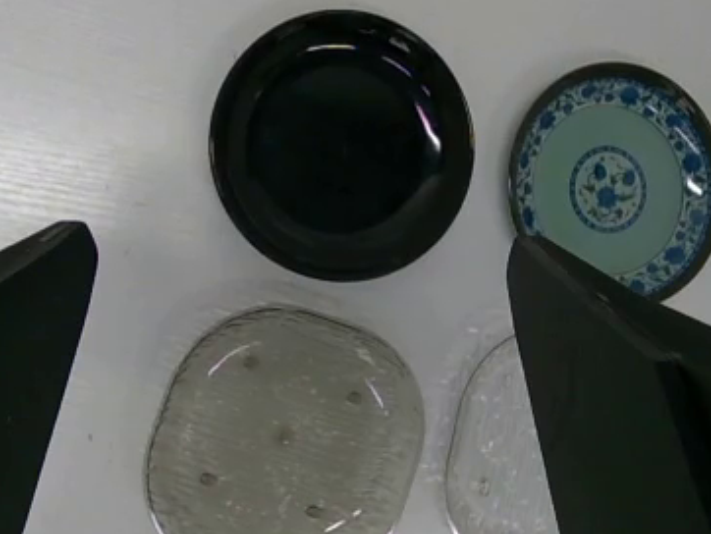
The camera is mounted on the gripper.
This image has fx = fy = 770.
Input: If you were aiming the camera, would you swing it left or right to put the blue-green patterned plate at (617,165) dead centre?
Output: right
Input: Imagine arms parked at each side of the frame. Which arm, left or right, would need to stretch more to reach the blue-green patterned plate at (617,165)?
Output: left
